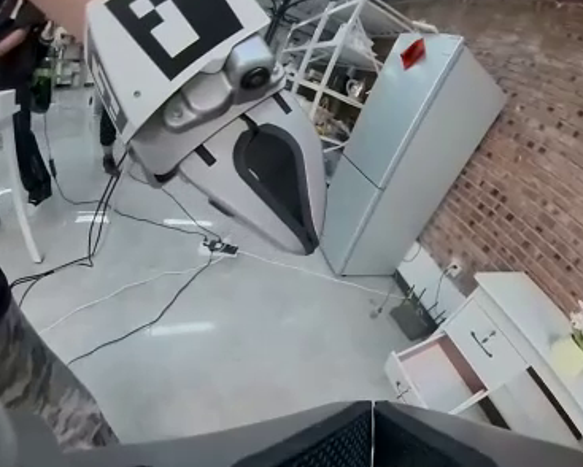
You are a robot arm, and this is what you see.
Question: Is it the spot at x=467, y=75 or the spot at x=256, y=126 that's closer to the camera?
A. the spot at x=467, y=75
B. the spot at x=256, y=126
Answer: B. the spot at x=256, y=126

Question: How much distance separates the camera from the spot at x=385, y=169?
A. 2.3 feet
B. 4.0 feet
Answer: B. 4.0 feet

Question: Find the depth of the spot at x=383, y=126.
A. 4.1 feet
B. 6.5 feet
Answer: A. 4.1 feet

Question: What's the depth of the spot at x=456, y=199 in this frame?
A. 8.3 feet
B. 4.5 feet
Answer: B. 4.5 feet

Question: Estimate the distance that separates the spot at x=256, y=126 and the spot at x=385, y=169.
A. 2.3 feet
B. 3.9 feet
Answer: B. 3.9 feet

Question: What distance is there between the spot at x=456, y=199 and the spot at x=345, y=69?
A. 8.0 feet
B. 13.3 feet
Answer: A. 8.0 feet

